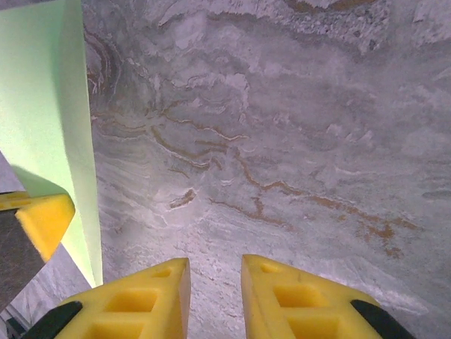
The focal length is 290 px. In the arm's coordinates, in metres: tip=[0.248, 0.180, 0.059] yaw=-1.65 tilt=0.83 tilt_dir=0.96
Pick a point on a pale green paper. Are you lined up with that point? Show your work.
Pale green paper: at (31, 102)
Going straight down, the gripper lands at: (287, 236)
Gap right in the picture ≈ -0.121 m
Gap up in the picture ≈ 0.065 m
Picture right, in the arm's axes = (cos(yaw), sin(yaw)) = (cos(-1.65), sin(-1.65)) = (-0.079, -0.997)
Picture up, in the arm's axes = (-sin(yaw), cos(yaw)) = (0.997, -0.079)
Move = gap right × picture right + gap up × picture up = -0.121 × (-0.079, -0.997) + 0.065 × (0.997, -0.079) = (0.074, 0.116) m
Goal = tip + move = (0.248, 0.180) + (0.074, 0.116) = (0.322, 0.296) m
Distance to move = √(0.074² + 0.116²) = 0.138 m
Lined up (within 0.02 m)? 0.138 ≥ 0.02, so no
